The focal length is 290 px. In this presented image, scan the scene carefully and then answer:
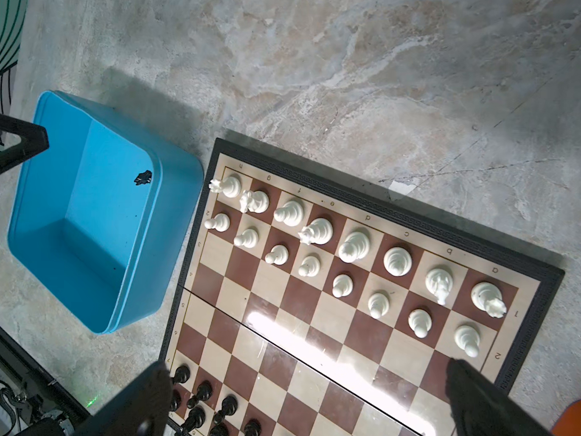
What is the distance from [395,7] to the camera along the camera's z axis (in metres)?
0.221

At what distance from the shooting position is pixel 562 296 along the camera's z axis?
187 mm

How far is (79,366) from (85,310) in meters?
0.150

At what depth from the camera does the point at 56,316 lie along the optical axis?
0.419m

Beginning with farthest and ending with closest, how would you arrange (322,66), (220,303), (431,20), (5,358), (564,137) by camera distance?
(5,358)
(220,303)
(322,66)
(431,20)
(564,137)

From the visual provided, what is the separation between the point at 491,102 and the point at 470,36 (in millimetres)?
49

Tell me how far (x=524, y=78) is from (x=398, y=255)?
145 mm

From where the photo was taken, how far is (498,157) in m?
0.198

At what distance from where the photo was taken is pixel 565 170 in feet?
0.599

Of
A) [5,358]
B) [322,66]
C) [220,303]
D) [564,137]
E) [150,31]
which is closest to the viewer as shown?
[564,137]

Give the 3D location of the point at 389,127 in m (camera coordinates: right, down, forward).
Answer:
(0.081, -0.069, 0.227)

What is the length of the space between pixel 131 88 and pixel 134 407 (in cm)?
35.2

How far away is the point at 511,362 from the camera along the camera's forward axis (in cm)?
18.9

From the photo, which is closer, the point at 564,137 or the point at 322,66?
the point at 564,137

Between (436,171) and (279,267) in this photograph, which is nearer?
(436,171)

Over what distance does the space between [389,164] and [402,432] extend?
0.196m

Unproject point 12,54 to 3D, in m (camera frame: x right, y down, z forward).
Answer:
(-0.422, -0.234, 0.459)

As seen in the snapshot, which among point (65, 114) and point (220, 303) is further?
point (65, 114)

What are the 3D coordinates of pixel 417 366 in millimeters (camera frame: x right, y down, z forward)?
(97, 104, 213)

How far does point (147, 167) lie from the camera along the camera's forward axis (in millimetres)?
333

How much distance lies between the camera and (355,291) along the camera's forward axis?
229 millimetres

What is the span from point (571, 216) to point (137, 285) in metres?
0.358

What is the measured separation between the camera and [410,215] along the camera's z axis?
0.211 metres
